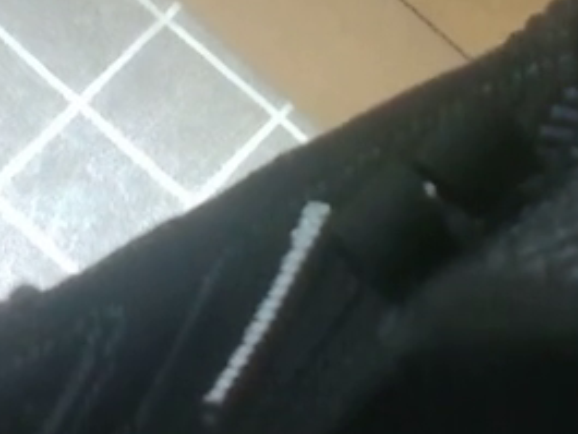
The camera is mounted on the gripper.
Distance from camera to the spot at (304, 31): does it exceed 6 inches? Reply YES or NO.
YES

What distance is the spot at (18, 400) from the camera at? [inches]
5.2 inches

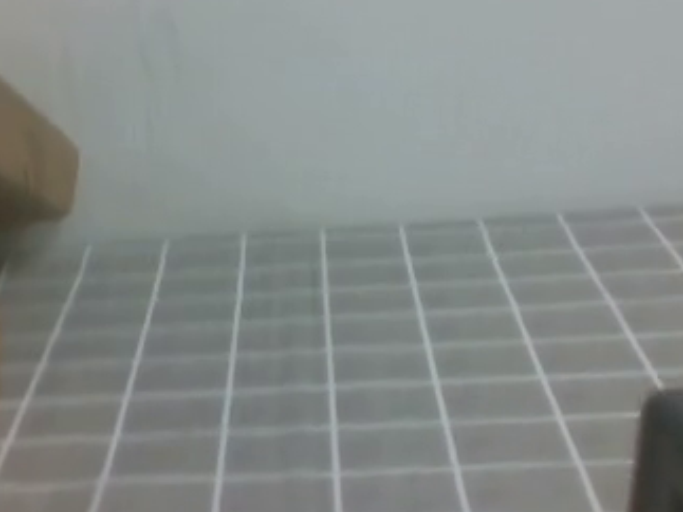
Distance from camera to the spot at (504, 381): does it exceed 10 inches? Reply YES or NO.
YES

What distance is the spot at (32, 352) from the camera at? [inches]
24.1 inches

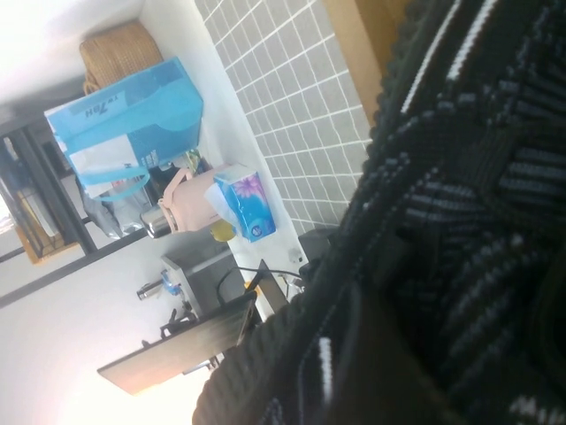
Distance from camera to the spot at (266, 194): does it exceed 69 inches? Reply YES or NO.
NO

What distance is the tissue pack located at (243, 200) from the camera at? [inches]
40.6 inches

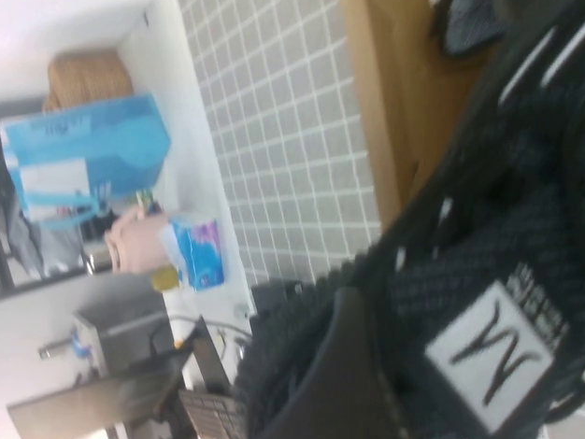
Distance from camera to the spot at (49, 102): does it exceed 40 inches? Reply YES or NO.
YES

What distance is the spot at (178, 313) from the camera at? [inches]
55.6 inches

